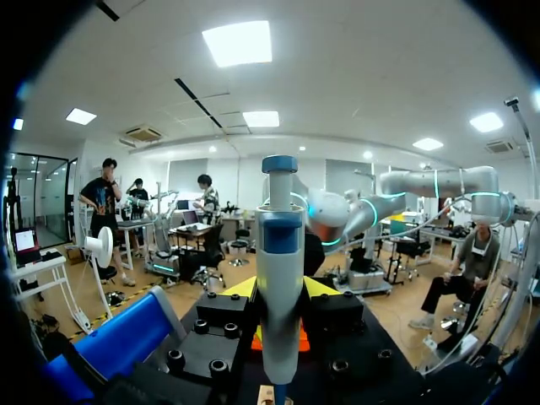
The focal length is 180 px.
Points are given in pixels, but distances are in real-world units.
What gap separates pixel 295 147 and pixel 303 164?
0.964 meters

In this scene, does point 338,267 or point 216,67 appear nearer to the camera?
point 216,67

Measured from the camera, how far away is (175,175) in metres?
5.388

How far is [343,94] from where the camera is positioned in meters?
1.922

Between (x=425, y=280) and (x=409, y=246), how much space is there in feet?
2.280

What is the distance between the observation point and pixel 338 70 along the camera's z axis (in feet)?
4.711

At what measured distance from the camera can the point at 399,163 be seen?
4.562m

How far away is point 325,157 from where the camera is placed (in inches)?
198.56

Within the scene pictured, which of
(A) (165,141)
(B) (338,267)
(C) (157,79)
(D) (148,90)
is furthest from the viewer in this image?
(A) (165,141)

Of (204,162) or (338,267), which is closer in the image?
(338,267)

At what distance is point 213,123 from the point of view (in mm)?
2973

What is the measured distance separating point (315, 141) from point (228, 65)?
269.6cm

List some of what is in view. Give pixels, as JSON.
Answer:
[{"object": "pipette", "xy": [280, 278]}]

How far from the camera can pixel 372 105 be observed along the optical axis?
2.061 meters

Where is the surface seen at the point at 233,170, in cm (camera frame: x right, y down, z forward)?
(-138.0, -126.1, 528.5)

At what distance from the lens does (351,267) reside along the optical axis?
2.114 metres

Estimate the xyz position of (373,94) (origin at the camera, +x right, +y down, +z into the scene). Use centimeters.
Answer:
(125.4, -154.7, 174.7)

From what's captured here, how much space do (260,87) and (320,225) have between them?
7.369 ft
